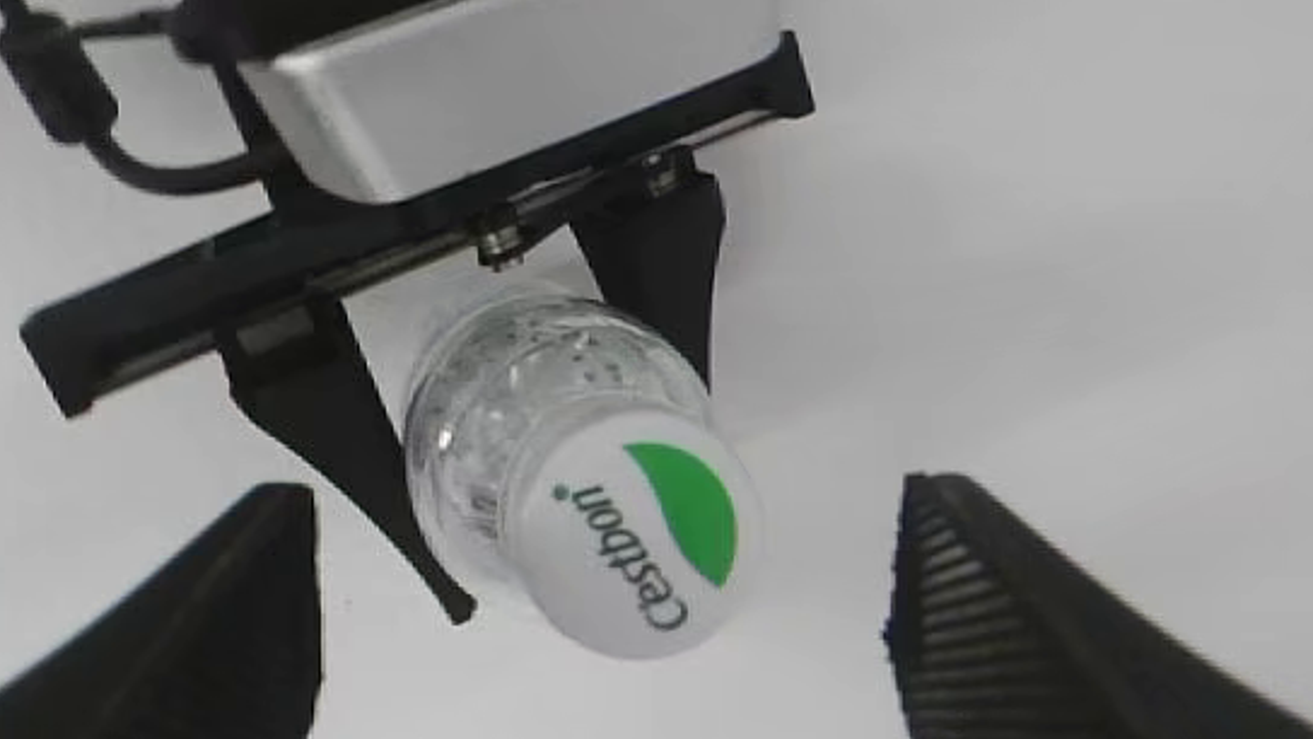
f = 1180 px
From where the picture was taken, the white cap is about 14.0 cm away.
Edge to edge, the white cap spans 2.9 cm.
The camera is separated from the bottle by 13.8 cm.
